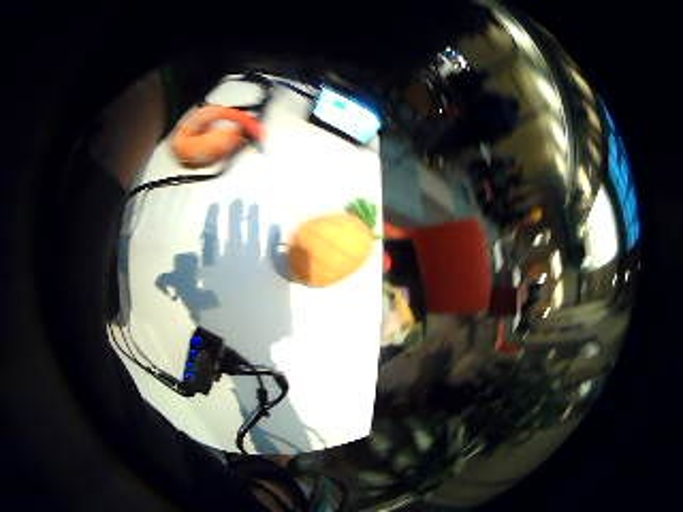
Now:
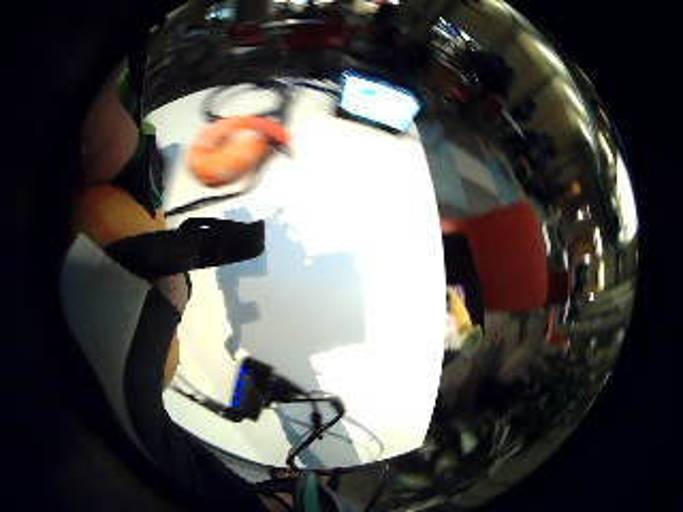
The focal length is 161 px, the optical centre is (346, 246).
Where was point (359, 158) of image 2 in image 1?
[321, 162]
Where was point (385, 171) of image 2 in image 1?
[342, 176]
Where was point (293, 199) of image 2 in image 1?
[257, 189]
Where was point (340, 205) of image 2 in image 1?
[298, 200]
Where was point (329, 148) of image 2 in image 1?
[297, 149]
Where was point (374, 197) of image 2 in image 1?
[329, 197]
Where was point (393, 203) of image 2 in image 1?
[345, 205]
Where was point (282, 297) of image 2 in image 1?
[237, 275]
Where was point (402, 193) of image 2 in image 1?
[354, 196]
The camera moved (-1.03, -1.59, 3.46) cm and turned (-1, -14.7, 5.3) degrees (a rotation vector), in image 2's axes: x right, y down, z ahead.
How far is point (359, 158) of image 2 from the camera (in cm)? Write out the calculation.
In image 1: (321, 162)
Lens distortion: too large to triangulate
Estimated depth ≈ 24.3 cm
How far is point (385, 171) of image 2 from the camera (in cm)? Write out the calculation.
In image 1: (342, 176)
Lens distortion: small
Without the rotation = (342, 176) rotated by (1, 14.7, -5.3) degrees = (377, 170)
Parallax in x = 377 - 385 = -8 px, too small to triangulate
Estimated depth ≈ 24.8 cm
